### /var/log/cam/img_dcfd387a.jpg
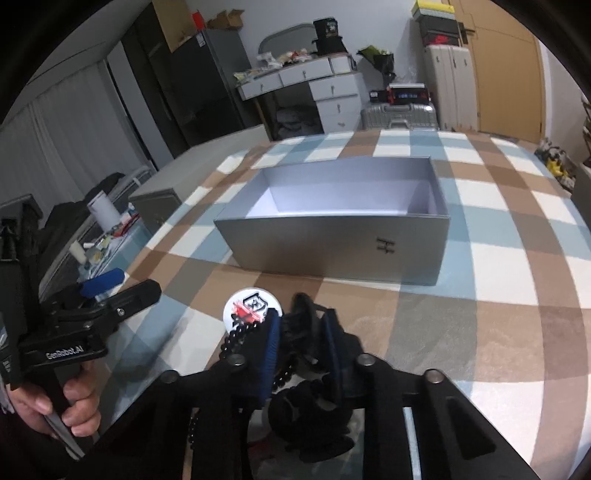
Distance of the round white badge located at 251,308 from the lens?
I'd say 15.5 cm.
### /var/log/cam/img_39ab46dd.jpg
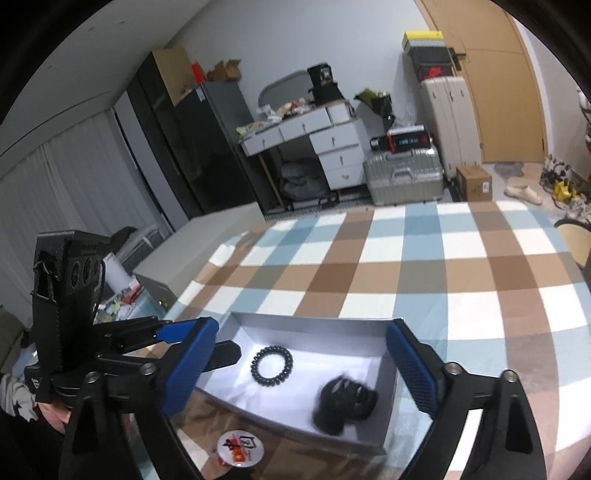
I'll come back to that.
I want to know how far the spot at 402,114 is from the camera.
It's about 146.0 cm away.
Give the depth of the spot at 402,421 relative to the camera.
Close to 13.7 cm.
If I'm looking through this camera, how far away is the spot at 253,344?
It's about 26.2 cm away.
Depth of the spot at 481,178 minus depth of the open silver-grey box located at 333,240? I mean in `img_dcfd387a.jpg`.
Just about 7.0 cm.
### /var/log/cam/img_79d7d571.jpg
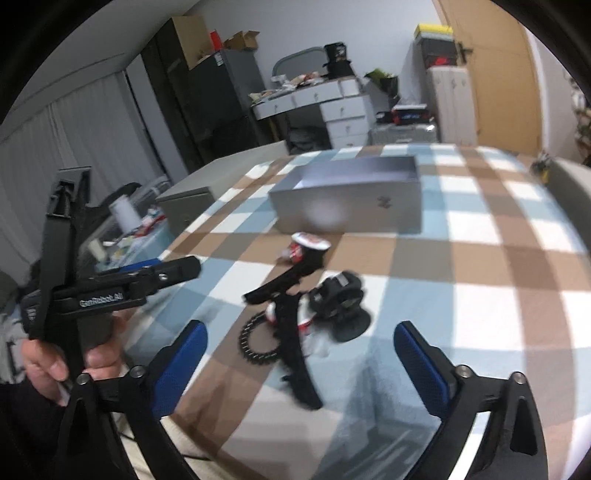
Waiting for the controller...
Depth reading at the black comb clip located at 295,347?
Somewhere near 14.5 cm.
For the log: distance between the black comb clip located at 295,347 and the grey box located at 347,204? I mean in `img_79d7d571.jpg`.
That's roughly 16.5 cm.
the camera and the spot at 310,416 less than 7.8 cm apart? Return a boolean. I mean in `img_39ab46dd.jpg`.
false
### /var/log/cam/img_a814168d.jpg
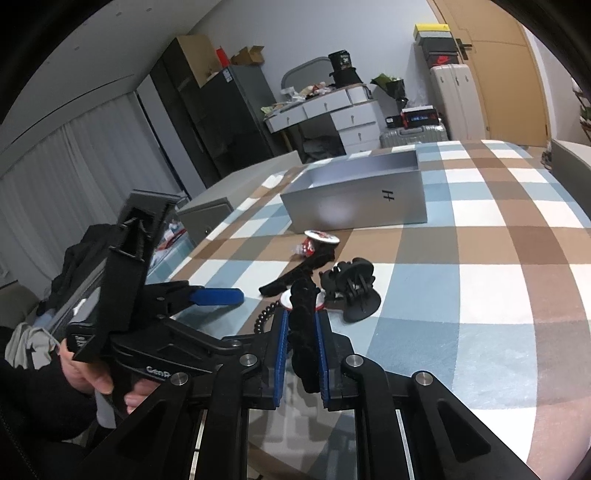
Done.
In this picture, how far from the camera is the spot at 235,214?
53.6 cm, roughly.
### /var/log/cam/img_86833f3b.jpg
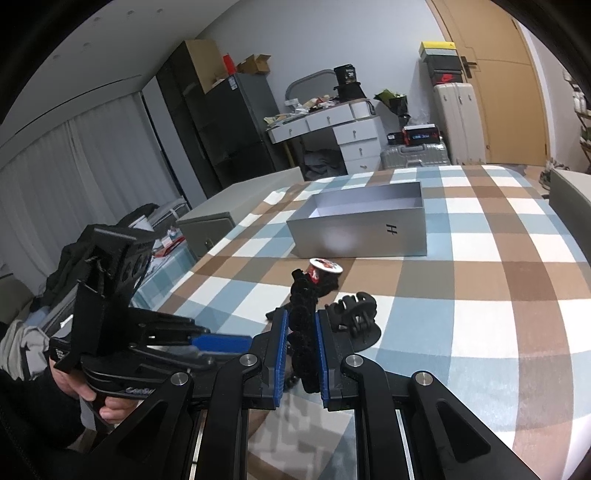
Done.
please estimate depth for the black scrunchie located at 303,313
It's 11.9 cm away.
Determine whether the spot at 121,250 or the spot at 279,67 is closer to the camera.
That would be the spot at 121,250.
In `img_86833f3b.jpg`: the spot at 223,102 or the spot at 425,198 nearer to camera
I'd say the spot at 425,198.
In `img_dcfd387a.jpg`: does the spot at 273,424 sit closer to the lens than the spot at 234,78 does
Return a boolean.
true
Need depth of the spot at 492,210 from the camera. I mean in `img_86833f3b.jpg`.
It's roughly 26.6 cm from the lens.
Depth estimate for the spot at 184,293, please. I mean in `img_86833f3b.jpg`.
About 37.5 cm from the camera.
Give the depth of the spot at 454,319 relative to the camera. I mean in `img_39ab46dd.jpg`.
Looks like 19.1 cm.
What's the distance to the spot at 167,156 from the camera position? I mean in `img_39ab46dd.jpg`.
It's about 216.7 cm away.
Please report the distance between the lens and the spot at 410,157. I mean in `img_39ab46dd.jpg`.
About 107.8 cm from the camera.
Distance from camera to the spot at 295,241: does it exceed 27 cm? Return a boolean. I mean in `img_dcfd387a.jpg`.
false
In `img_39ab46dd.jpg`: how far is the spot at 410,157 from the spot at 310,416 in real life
My estimate is 129.4 cm.
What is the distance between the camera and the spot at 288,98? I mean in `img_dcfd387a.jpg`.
It's 178.0 cm away.
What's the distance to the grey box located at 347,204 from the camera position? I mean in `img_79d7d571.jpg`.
I'd estimate 24.4 cm.
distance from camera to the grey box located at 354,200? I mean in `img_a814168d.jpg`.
It's roughly 25.6 cm from the lens.
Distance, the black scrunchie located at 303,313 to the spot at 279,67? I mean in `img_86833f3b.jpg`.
Around 262.6 cm.
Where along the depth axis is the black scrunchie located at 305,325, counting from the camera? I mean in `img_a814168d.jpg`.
That's 11.2 cm.
